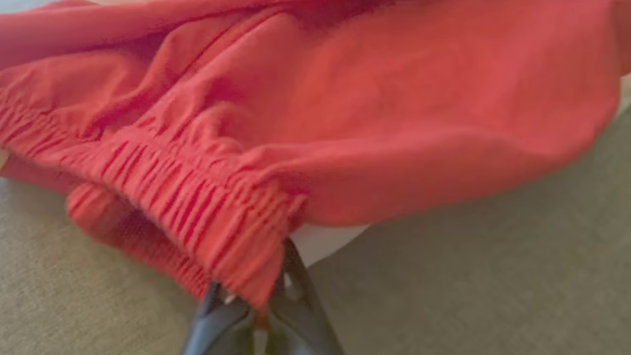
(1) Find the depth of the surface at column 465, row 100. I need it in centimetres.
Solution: approximately 17.4 centimetres
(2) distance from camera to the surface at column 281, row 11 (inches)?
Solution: approximately 7.1 inches
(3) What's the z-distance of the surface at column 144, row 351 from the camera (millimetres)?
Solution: approximately 124 millimetres
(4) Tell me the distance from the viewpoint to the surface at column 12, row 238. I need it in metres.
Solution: approximately 0.143 metres
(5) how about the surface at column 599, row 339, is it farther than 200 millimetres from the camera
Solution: no
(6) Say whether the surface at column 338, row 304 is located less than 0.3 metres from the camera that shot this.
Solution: yes
